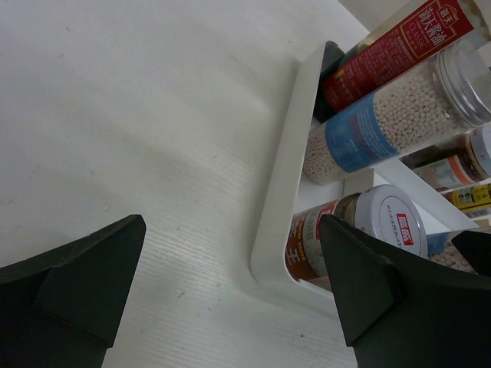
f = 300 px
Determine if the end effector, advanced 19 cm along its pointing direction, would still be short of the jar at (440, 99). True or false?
False
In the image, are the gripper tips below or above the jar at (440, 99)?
Below
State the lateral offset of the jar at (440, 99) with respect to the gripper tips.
Right 13.6 cm
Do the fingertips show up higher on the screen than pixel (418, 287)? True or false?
True
